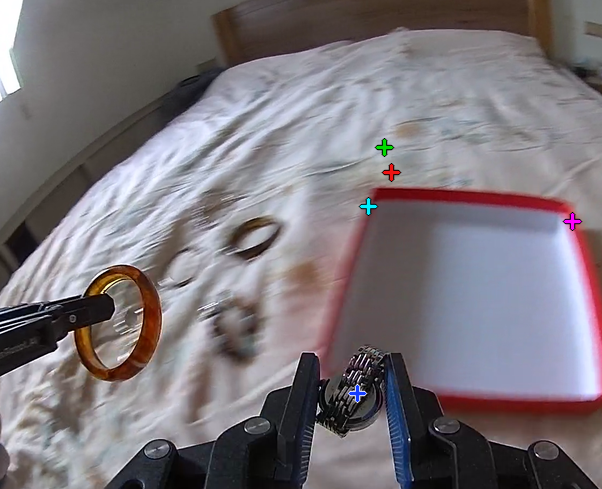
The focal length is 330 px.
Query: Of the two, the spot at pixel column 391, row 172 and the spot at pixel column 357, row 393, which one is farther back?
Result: spot at pixel column 391, row 172
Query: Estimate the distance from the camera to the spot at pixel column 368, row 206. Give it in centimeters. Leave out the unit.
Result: 31
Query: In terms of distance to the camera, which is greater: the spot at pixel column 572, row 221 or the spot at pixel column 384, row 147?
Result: spot at pixel column 384, row 147
